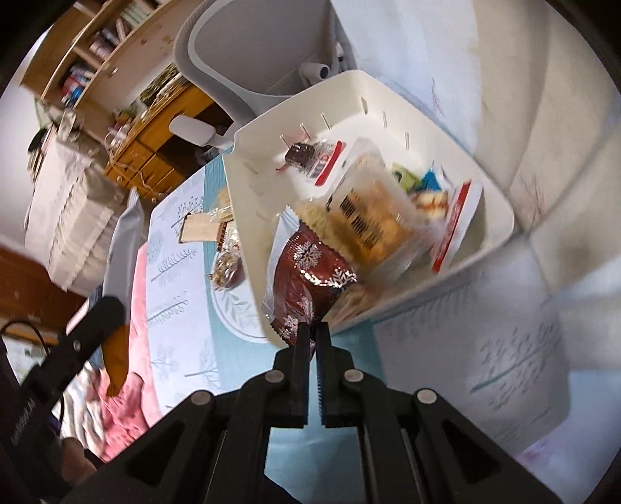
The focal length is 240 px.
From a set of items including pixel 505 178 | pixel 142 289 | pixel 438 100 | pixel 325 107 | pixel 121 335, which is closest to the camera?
pixel 121 335

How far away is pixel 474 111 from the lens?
181mm

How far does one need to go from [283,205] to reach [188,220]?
20.9 centimetres

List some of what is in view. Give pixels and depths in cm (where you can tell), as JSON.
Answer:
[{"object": "clear cracker pack", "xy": [373, 217]}, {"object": "dark red snowflake packet", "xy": [311, 279], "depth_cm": 11.0}]

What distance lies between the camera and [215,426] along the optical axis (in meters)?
0.061

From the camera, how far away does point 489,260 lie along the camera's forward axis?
21.3cm

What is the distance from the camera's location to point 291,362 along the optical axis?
0.093 meters

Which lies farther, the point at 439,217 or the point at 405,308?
the point at 405,308

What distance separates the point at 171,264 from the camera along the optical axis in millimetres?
413

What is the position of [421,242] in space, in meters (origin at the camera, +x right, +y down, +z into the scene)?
(0.088, -0.020, 0.175)

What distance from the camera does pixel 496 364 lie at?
18.0cm

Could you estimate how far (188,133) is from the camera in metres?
0.508

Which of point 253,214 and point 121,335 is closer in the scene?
point 121,335

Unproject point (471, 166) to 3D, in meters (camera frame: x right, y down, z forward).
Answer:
(0.147, -0.092, 0.167)

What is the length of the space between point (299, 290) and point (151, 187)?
145.7 cm

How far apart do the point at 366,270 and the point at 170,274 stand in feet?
1.247

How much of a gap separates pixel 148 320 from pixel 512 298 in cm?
61.0

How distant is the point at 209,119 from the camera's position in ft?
4.085
